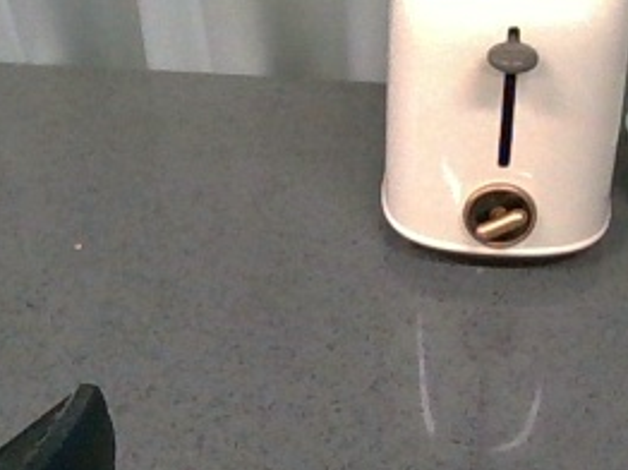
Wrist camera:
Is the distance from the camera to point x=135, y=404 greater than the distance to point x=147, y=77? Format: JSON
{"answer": false}
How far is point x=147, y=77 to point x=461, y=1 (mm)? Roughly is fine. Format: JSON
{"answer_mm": 402}
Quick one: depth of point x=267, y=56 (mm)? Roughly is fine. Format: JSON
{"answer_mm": 796}
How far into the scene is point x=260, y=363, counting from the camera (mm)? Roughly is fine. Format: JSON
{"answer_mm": 490}
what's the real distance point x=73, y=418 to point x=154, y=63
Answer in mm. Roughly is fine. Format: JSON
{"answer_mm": 747}
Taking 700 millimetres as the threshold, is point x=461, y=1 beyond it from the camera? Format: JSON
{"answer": false}
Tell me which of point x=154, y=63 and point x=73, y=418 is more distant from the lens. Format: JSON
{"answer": "point x=154, y=63"}
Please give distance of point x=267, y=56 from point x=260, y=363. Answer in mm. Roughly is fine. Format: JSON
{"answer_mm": 373}
